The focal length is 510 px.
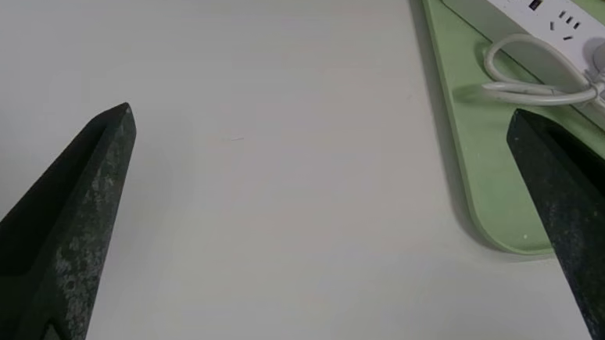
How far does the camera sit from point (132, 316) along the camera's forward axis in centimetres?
29.6

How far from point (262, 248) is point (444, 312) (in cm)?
12.0

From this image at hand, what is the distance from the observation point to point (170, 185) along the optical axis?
320 millimetres

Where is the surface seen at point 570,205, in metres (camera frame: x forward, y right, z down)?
(0.097, 0.050, 0.006)

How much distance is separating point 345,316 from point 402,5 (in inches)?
9.15

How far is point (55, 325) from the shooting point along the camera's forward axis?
0.08m

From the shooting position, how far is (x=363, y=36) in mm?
371

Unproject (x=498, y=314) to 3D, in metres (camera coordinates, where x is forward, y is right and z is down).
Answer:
(0.326, 0.122, 0.090)

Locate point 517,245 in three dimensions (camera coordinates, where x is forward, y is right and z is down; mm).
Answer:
(339, 141, 49)

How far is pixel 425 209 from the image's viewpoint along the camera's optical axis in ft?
1.11

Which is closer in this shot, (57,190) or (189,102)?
(57,190)

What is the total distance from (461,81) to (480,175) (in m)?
0.07

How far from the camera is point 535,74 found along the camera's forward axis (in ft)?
1.22

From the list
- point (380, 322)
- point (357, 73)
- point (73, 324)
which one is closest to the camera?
point (73, 324)

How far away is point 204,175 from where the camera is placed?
1.067 ft

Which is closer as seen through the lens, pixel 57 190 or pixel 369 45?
pixel 57 190

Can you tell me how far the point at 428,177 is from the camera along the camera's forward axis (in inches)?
13.63

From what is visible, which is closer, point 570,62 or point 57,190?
point 57,190

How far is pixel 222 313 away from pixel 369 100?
173 millimetres

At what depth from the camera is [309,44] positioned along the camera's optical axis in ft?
1.19

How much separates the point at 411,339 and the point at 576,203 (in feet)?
0.79

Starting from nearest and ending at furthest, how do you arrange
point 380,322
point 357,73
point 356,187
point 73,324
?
point 73,324
point 380,322
point 356,187
point 357,73
